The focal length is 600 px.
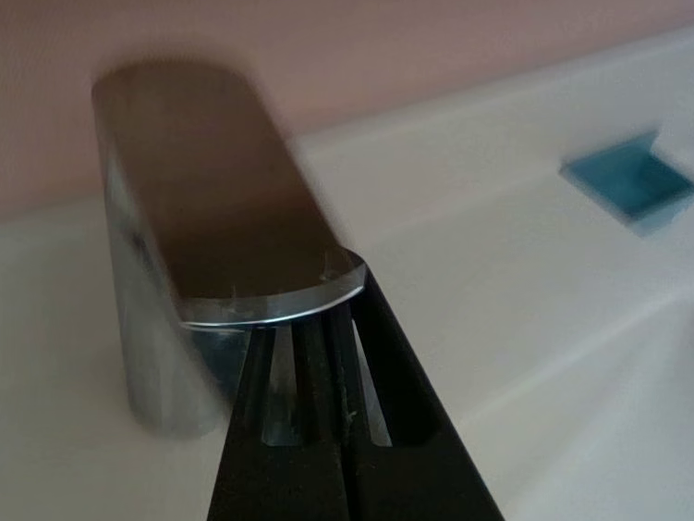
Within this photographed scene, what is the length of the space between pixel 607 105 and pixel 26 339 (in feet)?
1.291

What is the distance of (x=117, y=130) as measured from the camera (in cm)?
15.8

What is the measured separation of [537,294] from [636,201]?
18.3 cm

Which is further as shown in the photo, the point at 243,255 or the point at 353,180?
the point at 353,180

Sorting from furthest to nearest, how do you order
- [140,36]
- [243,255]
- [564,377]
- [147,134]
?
[564,377], [140,36], [147,134], [243,255]

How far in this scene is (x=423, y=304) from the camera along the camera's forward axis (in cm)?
33.6

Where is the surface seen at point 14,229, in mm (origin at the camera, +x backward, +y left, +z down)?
(-232, 138, -14)

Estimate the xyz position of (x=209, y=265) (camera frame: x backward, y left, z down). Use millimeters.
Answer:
(-113, 27, 1)

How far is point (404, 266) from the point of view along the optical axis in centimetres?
35.5

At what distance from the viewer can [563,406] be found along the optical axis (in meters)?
0.343

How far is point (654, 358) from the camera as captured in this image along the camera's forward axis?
0.377 m

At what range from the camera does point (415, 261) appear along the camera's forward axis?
36.0 cm

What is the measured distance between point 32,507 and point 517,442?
9.61 inches

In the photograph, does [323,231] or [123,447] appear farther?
[123,447]

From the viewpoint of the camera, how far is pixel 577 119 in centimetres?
42.6

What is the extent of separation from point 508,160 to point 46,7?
29.3 cm

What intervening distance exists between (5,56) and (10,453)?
164 mm

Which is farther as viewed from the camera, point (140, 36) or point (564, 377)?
point (564, 377)

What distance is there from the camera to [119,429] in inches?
10.11

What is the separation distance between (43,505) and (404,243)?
0.785ft

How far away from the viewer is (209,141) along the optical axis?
15.5 cm

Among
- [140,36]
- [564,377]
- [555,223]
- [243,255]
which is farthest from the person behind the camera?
[555,223]

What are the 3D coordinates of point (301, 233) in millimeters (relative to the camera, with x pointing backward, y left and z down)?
(-122, 10, -5)
